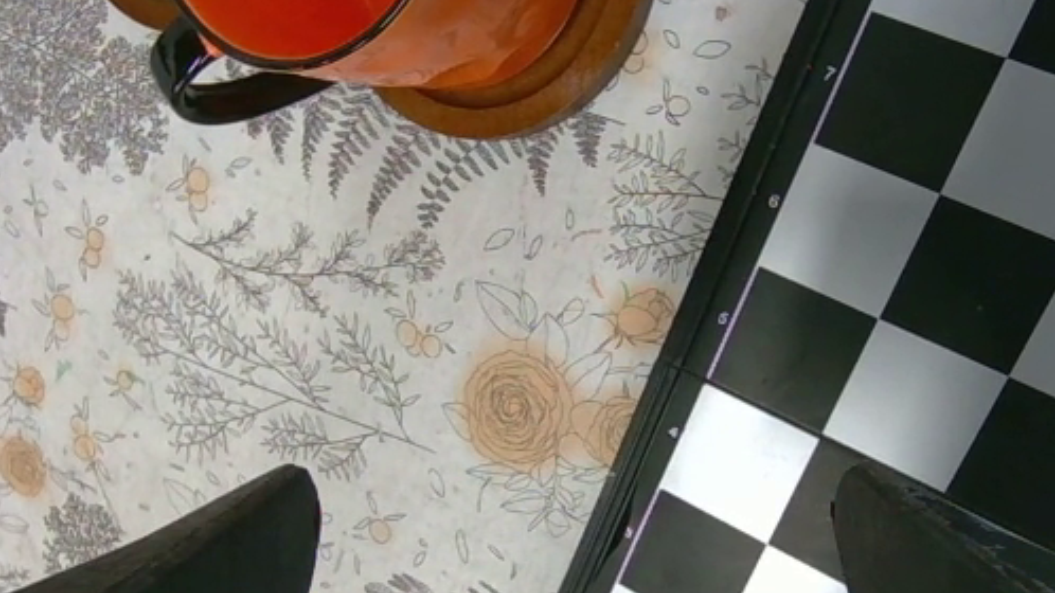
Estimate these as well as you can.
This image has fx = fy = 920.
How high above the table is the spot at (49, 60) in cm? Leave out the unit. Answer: 0.0
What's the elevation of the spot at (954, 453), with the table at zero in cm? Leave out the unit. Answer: 2.1
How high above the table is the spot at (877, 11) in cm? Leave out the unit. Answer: 2.1
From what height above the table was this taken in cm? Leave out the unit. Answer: 27.6
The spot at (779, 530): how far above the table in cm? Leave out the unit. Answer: 2.1
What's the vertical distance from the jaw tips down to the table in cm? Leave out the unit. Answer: 14.3
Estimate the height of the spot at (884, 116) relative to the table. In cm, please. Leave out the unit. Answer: 2.1
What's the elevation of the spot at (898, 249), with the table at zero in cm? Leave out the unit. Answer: 2.1
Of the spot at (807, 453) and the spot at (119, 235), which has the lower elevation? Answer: spot at (119, 235)
